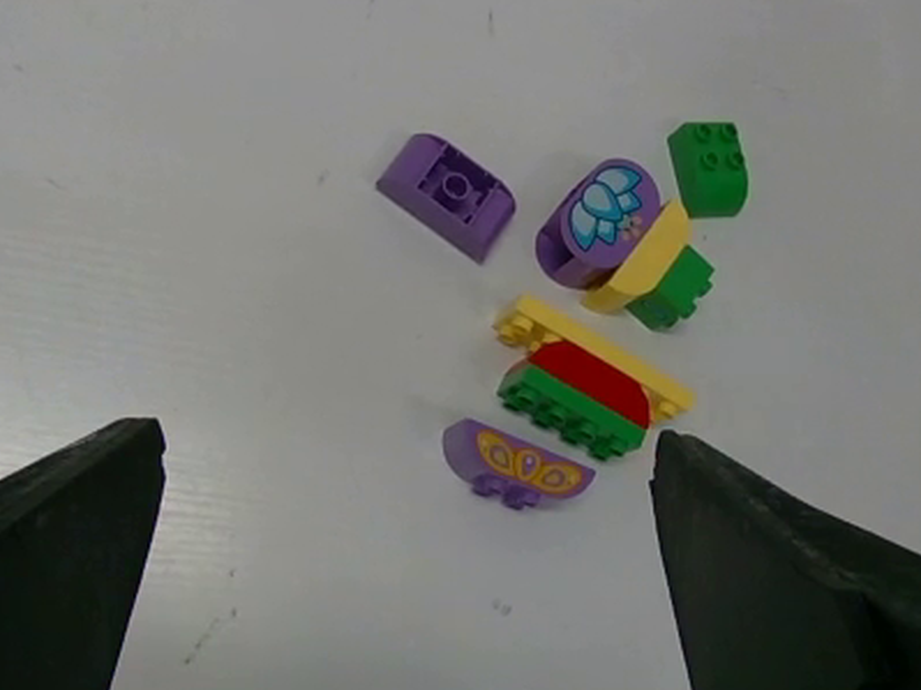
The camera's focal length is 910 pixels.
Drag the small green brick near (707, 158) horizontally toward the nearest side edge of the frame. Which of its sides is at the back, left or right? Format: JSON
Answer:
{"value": "left"}
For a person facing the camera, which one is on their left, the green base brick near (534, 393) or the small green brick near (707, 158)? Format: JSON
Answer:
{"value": "the small green brick"}
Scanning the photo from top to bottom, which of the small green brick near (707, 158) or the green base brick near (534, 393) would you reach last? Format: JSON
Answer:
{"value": "the green base brick"}
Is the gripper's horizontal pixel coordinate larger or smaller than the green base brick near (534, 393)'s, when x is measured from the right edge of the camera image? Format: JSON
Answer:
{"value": "larger"}
